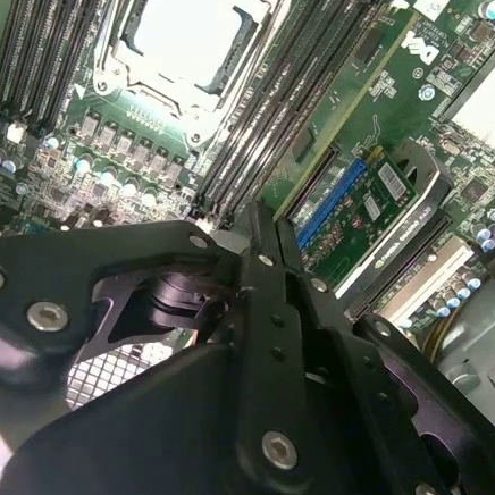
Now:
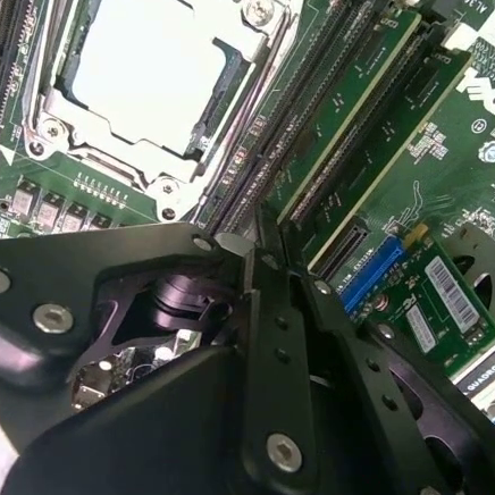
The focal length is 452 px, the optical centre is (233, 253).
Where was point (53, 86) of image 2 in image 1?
[120, 38]
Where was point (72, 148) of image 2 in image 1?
[129, 85]
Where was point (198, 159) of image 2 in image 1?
[219, 94]
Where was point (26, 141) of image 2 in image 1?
[95, 80]
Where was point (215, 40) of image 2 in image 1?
[234, 7]
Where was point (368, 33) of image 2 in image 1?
[338, 5]
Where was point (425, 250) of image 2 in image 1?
[379, 161]
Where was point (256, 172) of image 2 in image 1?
[259, 106]
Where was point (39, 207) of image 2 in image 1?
[100, 131]
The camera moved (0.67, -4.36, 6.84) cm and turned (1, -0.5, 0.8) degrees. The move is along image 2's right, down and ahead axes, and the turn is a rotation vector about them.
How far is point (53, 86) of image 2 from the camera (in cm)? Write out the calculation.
Match in image 1: (120, 38)
Lens distortion: small
With the camera's turn undone = (120, 38) rotated by (-1, 0.5, -0.8) degrees = (122, 50)
Shift in x = 122 - 53 = 69 px
Pixels from centre = 122 - 233 = -111 px
Depth = (focal length * move right - pixels from centre * move ahead) / shift = (452 * 0.67 - (-111) * 6.84) / 69 = (302.84 - (-759.24)) / 69 = 1062.08 / 69 = 15.4 cm
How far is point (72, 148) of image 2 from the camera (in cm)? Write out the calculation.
Match in image 1: (129, 85)
Lens distortion: small
With the camera's turn undone = (129, 85) rotated by (-1, 0.5, -0.8) degrees = (132, 96)
Shift in x = 132 - 72 = 60 px
Pixels from centre = 132 - 233 = -101 px
Depth = (focal length * move right - pixels from centre * move ahead) / shift = (452 * 0.67 - (-101) * 6.84) / 60 = (302.84 - (-690.84)) / 60 = 993.68 / 60 = 16.6 cm
